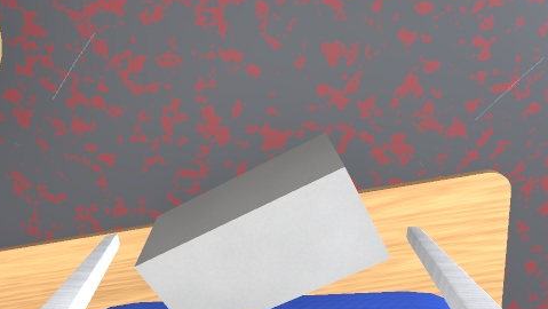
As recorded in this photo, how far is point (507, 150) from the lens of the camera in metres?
0.137

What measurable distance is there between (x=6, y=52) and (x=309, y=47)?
0.103m

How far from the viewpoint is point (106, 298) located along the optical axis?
15.3 cm

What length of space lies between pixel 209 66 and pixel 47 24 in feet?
0.181

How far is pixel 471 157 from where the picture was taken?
0.138 meters

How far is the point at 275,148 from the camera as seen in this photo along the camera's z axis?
0.132 meters

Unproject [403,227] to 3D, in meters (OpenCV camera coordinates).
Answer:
(0.052, 0.029, 0.146)

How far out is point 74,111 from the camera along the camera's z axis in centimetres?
12.2

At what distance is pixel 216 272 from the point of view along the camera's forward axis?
11.4 cm

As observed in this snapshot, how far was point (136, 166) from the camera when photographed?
0.132 meters

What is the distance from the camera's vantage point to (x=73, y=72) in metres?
0.117

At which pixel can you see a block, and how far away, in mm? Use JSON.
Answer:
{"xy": [261, 240], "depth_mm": 110}

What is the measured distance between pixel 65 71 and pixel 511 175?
0.559 feet

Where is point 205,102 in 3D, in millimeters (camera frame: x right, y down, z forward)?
(-25, -19, 123)
